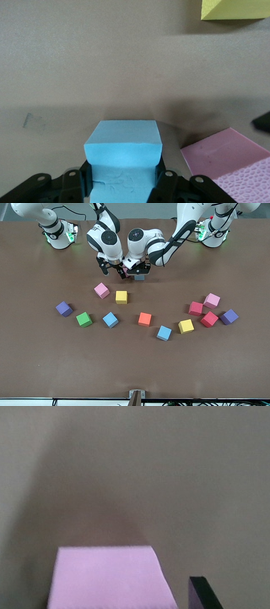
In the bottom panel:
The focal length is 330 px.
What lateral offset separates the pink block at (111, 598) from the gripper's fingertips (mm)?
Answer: Right: 9 mm.
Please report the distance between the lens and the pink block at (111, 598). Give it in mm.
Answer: Around 145 mm.
